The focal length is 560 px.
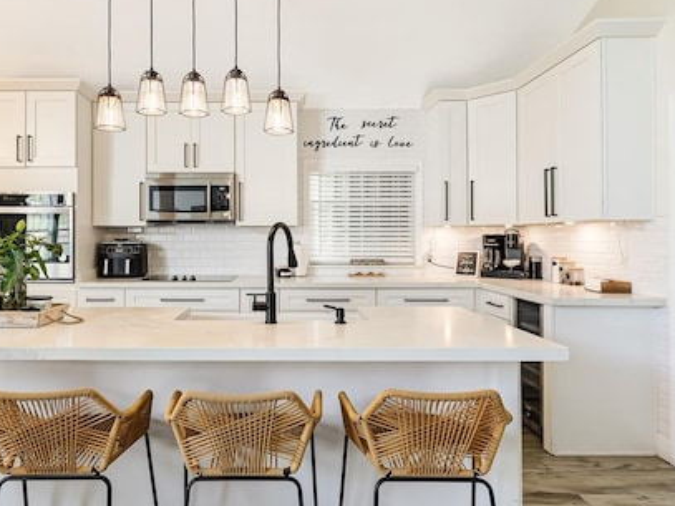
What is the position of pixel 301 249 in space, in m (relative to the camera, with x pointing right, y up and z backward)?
(-0.33, 0.03, -4.93)

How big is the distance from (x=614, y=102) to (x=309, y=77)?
2.28 metres

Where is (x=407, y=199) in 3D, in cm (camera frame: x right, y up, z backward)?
(61, 47, -505)

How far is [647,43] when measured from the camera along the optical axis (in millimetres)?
3366

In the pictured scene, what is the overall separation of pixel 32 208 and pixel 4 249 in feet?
7.20

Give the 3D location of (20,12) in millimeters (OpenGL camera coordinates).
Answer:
(-2298, 1746, -3868)

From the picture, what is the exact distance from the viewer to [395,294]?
435cm

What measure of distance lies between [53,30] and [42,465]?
3.50 meters

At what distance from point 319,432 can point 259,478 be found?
1.56 feet

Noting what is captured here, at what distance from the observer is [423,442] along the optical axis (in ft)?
5.79

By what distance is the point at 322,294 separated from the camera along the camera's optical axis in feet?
14.2

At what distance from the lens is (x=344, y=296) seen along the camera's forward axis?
4.34 metres

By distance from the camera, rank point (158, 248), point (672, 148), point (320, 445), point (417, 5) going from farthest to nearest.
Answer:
point (158, 248), point (417, 5), point (672, 148), point (320, 445)

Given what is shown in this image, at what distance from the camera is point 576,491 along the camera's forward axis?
2.95 meters

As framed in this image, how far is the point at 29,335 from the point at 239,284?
2294mm

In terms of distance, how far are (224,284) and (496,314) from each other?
198cm

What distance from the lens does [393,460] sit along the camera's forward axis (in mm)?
1774

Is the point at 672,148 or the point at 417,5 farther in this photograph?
the point at 417,5

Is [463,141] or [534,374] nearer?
[534,374]

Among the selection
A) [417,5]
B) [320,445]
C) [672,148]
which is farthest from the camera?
[417,5]

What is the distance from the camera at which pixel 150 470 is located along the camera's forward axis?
2.03m

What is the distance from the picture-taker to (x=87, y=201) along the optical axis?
4339mm

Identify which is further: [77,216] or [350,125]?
[350,125]
